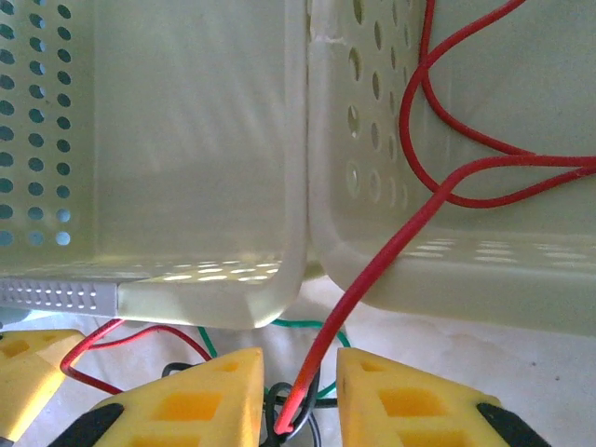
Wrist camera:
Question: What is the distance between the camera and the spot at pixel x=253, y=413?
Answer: The camera is 70mm from the spot at pixel x=253, y=413.

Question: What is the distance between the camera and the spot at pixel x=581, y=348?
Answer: The camera is 125mm from the spot at pixel x=581, y=348.

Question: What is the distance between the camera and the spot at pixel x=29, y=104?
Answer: The camera is 217mm from the spot at pixel x=29, y=104.

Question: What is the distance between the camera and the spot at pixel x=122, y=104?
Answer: The camera is 237mm from the spot at pixel x=122, y=104.

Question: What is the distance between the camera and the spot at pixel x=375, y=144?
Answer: The camera is 106mm from the spot at pixel x=375, y=144.

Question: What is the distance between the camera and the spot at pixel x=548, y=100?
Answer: The camera is 129mm from the spot at pixel x=548, y=100.

